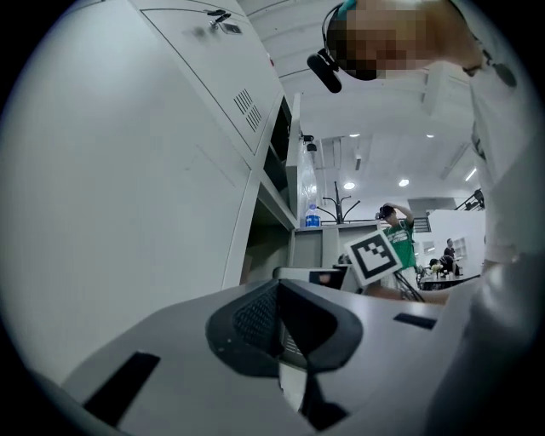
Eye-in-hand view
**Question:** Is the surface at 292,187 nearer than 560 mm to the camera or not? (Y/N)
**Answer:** Y

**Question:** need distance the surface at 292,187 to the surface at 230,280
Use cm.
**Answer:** About 21.0 cm

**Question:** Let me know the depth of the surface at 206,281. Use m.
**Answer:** About 0.105 m

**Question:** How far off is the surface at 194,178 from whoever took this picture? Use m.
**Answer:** About 0.099 m

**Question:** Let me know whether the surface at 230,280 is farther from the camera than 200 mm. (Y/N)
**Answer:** N

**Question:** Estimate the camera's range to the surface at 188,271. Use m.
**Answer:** About 0.089 m

